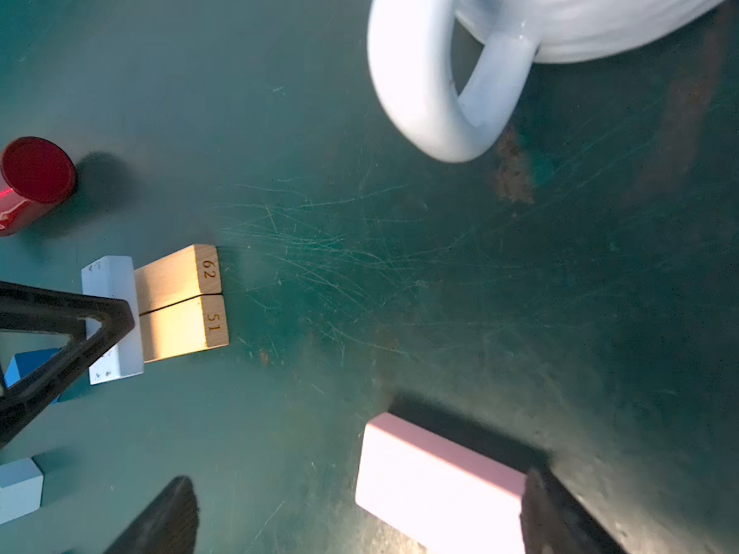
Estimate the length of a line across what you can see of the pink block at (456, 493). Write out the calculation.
Actual span ≈ 3.4 cm
Edges: (425, 548), (480, 455)
Apparent span = √((480 − 425)² + (548 − 455)²) = 108 px
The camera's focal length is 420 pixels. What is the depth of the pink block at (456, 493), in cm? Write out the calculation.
Distance from the camera = focal length × actual span ÷ apparent span = 420 × 3.4 ÷ 108 = 13.2 cm
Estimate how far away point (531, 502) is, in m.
0.096
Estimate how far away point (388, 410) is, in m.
0.164
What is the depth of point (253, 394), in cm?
20.7
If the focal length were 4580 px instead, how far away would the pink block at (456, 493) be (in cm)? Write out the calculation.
Distance from the camera = focal length × actual span ÷ apparent span = 4580 × 3.4 ÷ 108 = 144.2 cm
